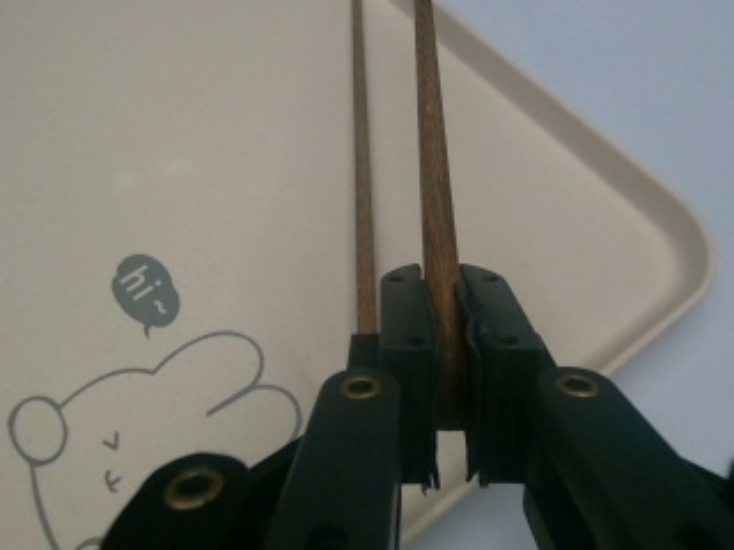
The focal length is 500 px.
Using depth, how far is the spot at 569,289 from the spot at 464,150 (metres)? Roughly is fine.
Approximately 0.08 m.
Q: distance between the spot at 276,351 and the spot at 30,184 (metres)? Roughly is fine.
0.12 m
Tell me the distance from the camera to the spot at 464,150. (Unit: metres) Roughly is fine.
About 0.21 m from the camera.
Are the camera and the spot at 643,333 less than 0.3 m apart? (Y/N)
Y
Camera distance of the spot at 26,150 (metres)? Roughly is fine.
0.21 m or so.
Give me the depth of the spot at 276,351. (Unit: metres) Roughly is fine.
Close to 0.16 m.
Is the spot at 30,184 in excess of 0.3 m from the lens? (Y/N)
N
